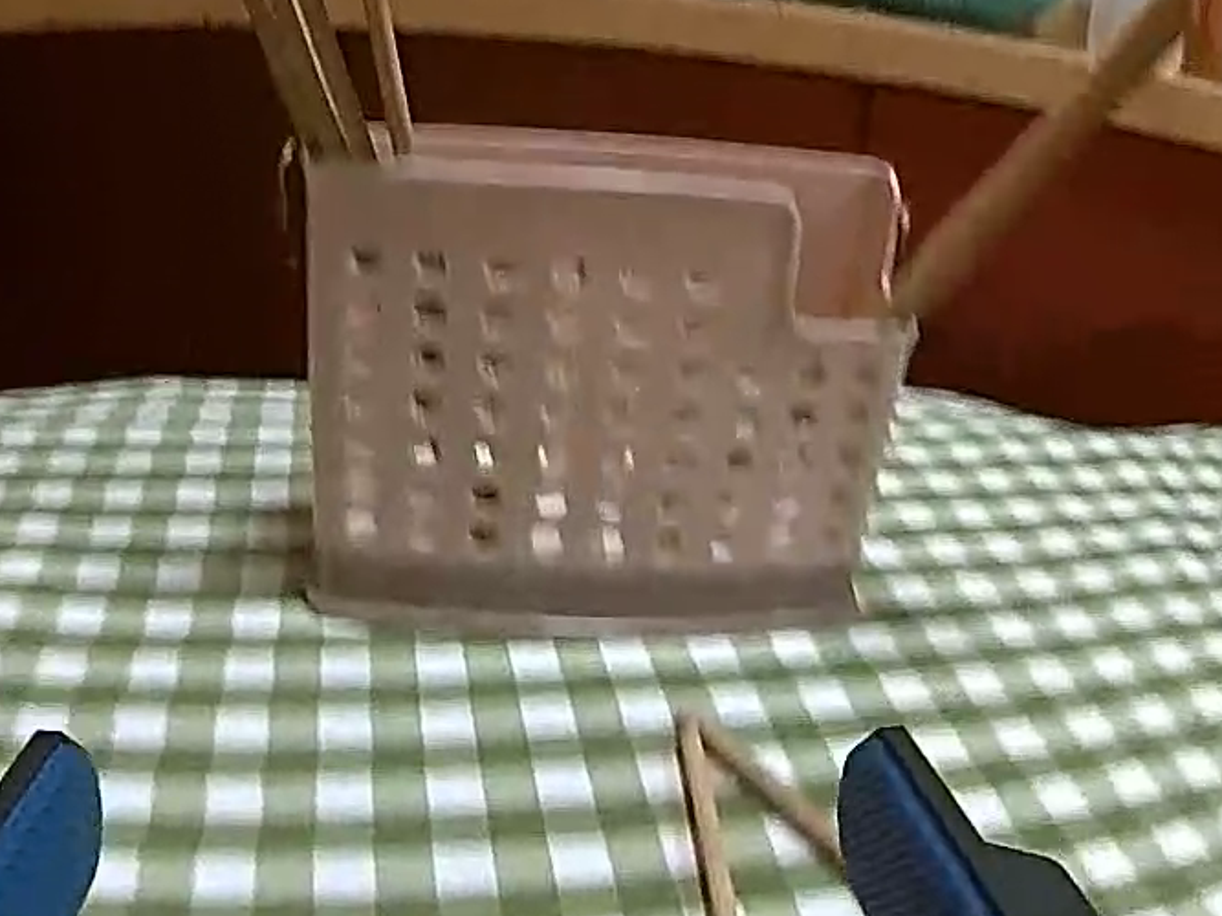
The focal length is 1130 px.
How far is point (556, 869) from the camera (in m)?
0.263
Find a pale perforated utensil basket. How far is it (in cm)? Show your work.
Position in the image: (600, 369)
Endpoints: (311, 379), (903, 377)
Size in pixels = √((903 − 311)² + (379 − 377)²) = 592 px
Physical size ≈ 17.9 cm
Depth = focal length × physical size ÷ size in pixels = 1130 × 17.9 ÷ 592 = 34.2 cm
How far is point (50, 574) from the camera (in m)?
0.372
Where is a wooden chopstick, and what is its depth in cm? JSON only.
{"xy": [986, 211], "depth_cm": 29.8}
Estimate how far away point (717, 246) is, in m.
0.304
